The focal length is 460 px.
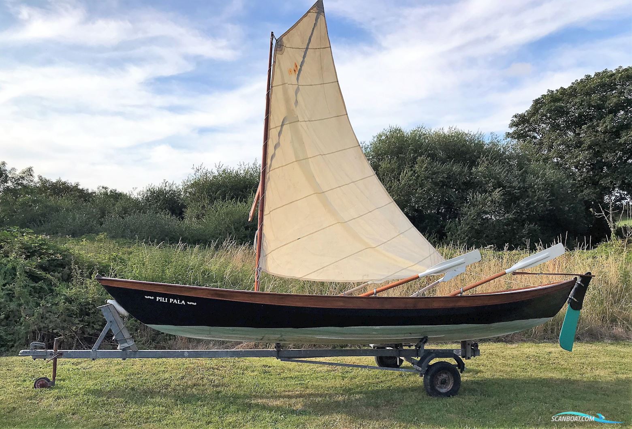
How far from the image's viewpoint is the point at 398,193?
20.4 metres

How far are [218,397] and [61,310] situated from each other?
3637 millimetres

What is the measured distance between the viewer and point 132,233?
1591 centimetres

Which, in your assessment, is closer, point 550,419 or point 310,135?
point 550,419

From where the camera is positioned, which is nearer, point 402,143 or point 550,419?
point 550,419

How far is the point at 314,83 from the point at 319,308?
2726 mm

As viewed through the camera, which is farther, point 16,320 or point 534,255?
point 16,320

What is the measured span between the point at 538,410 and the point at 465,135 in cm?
1988

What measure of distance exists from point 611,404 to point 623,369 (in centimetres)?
178

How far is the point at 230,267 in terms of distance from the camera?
8750 millimetres

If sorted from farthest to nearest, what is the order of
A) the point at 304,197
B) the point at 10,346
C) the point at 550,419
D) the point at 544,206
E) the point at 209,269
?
the point at 544,206, the point at 209,269, the point at 10,346, the point at 304,197, the point at 550,419

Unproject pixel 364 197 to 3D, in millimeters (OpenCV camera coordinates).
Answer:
(582, -209, 5504)

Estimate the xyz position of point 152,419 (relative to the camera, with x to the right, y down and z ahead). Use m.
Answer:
(-1.46, 1.84, 4.11)

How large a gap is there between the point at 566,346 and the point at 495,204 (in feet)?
52.6

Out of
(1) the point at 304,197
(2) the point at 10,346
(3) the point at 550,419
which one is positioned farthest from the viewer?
(2) the point at 10,346

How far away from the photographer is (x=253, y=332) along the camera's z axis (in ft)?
14.3

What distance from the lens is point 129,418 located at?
414 cm

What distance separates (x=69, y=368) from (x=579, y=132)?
28.6 metres

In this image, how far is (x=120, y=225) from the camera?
53.8ft

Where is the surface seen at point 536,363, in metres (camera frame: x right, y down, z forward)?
(3.02, 2.04, 6.28)

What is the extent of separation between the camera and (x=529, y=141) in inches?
1125

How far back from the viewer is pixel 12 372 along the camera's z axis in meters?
5.50

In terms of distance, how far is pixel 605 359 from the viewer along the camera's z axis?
21.1 feet
